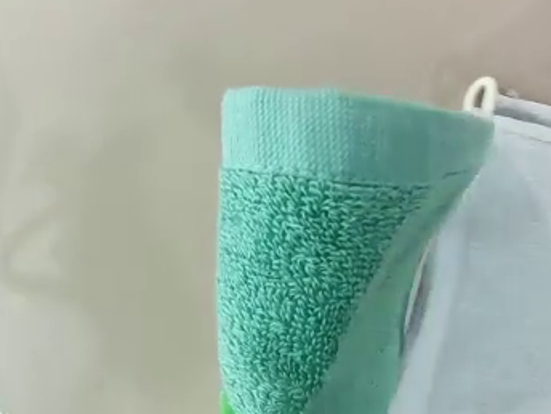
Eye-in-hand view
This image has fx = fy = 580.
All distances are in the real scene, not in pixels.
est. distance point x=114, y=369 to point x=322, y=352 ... 447 millimetres
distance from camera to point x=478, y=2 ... 301 millimetres
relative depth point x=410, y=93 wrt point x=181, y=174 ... -116 millimetres
